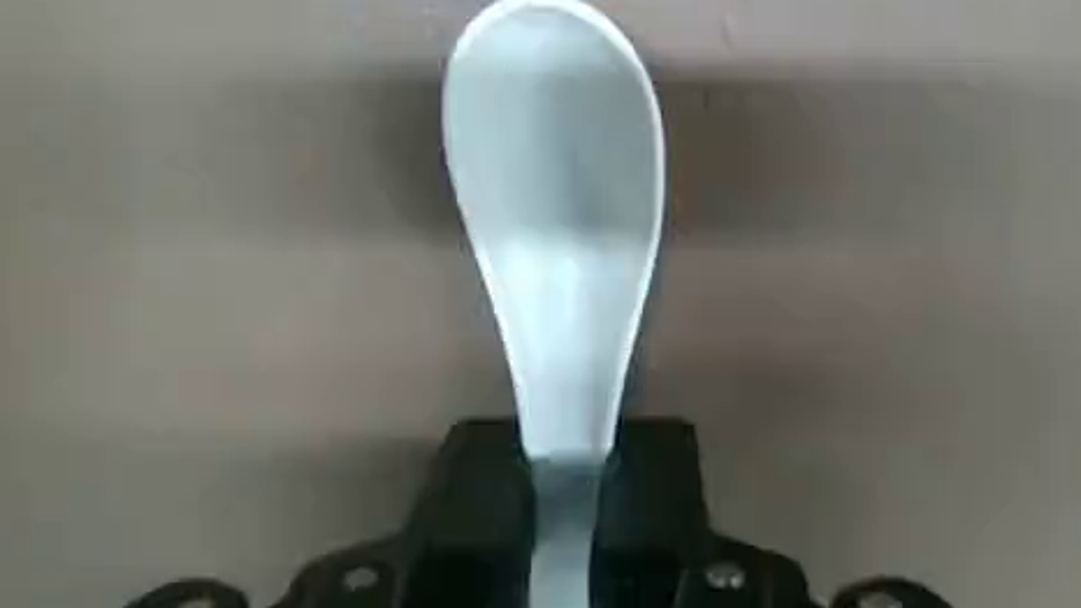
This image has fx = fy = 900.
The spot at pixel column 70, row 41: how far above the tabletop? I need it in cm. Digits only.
0.0
